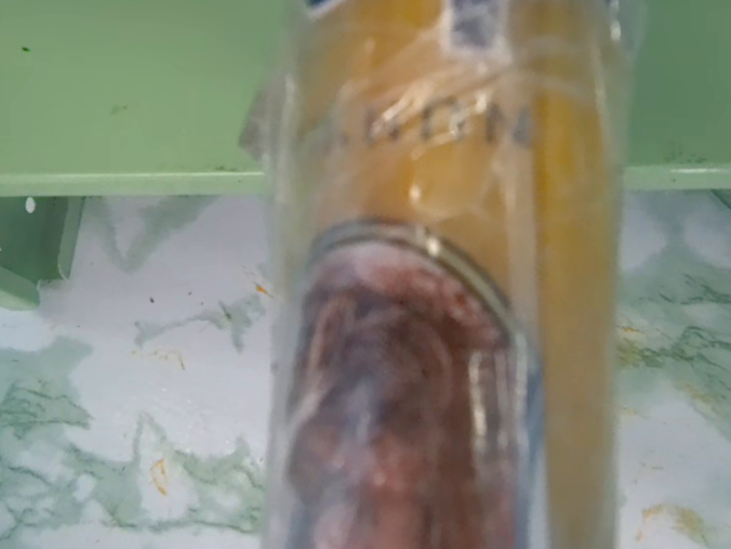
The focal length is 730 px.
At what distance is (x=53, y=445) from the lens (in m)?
0.276

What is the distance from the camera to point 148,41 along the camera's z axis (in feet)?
0.565

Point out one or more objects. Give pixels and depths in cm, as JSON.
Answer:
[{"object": "brownish package", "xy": [447, 144], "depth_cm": 6.0}]

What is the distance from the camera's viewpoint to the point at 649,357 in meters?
0.259

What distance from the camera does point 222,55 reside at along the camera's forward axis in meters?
0.168

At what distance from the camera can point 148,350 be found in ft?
0.924

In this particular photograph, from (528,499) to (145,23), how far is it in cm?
15.3

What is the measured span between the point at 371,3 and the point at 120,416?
9.43 inches

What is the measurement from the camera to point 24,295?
0.267 metres

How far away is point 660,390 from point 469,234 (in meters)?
0.223

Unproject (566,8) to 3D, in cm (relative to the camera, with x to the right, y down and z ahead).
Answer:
(1.9, -2.3, 6.5)

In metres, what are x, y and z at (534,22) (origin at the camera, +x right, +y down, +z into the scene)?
(0.015, -0.021, 0.063)

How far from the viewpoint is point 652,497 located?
0.247 meters

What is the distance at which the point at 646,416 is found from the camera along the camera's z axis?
0.254 metres
